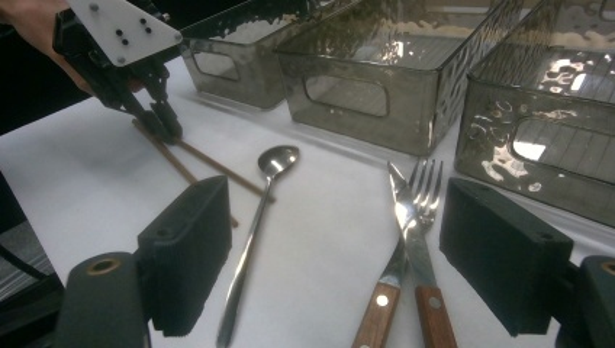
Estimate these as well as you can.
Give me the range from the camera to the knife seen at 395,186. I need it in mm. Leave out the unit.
238
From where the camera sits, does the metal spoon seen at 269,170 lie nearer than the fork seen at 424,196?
no
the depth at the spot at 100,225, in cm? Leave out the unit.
26.4
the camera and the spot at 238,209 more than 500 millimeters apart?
no
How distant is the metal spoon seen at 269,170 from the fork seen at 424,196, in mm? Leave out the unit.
130
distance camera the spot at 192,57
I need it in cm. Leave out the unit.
39.2
